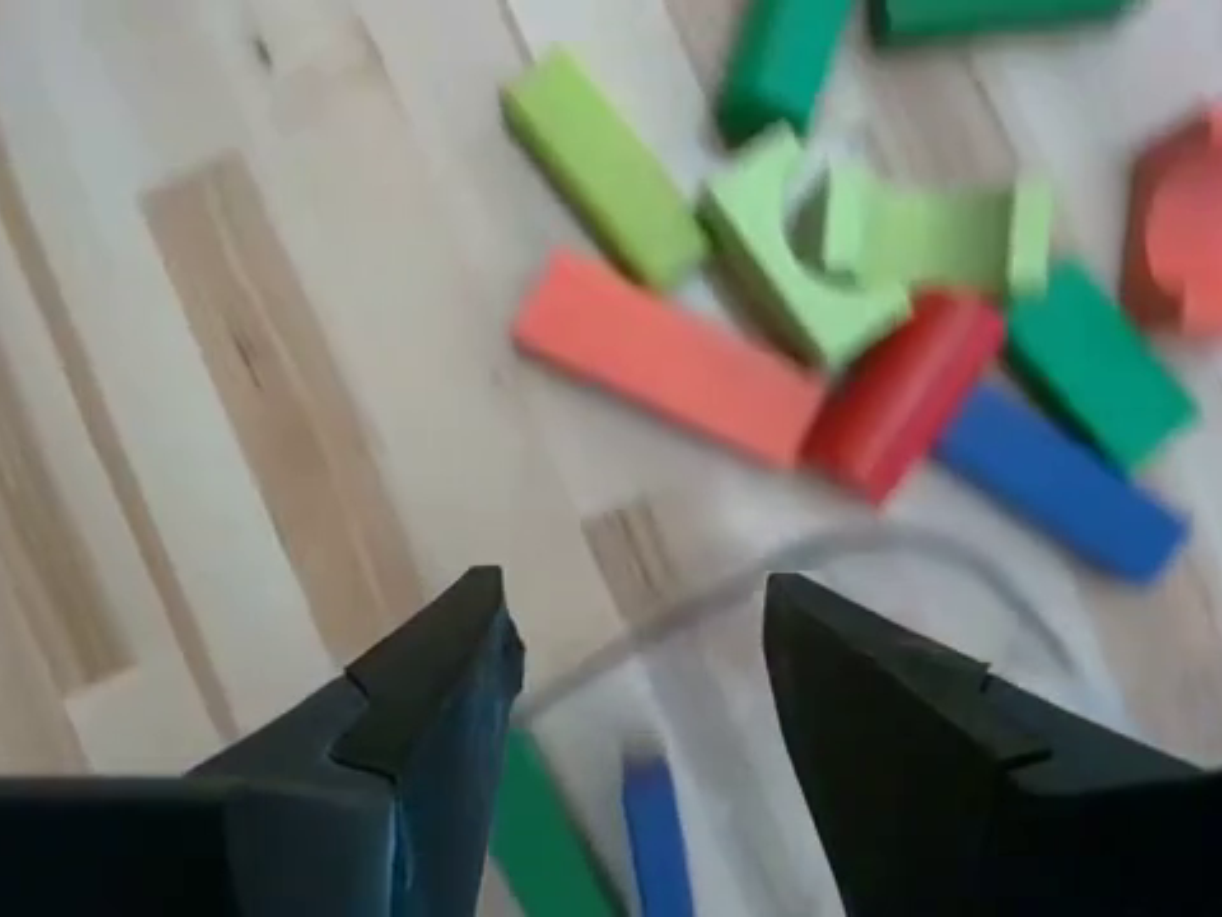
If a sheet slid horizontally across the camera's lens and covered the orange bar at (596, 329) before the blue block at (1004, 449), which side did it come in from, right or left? left
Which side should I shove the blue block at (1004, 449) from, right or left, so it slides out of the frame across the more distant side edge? right
